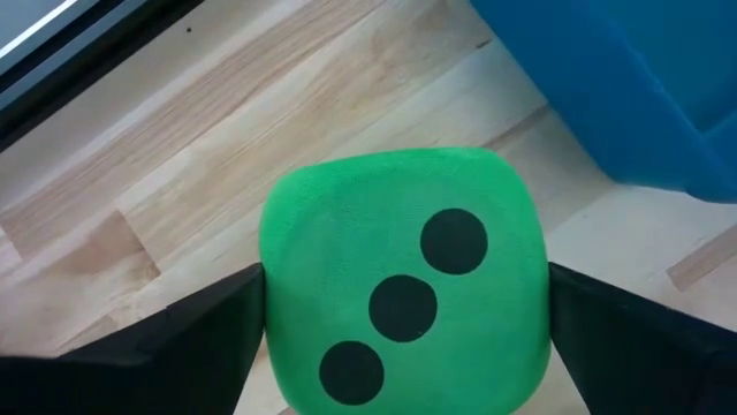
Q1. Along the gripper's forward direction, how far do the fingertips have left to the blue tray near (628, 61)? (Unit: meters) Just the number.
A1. 0.016

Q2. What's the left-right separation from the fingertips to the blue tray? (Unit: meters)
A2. right 0.062

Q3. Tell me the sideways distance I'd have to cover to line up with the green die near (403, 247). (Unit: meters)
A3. left 0.002

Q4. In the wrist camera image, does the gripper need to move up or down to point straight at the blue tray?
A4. up

